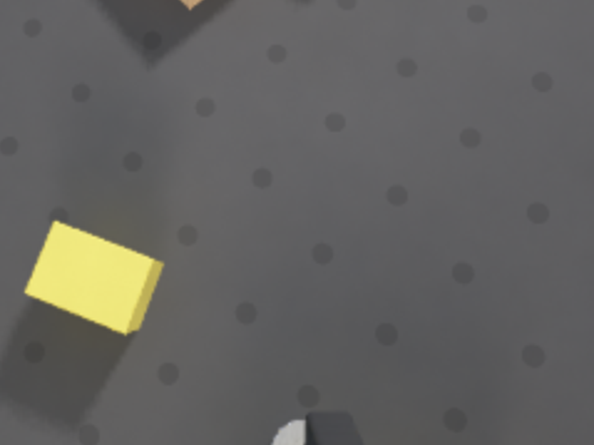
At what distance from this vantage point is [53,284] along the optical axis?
17.5 centimetres

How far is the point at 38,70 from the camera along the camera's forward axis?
20.7 cm

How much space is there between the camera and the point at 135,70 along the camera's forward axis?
0.689 feet

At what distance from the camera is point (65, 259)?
0.176 m

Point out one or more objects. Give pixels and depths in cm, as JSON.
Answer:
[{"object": "block", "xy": [95, 279], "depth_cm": 17.6}]
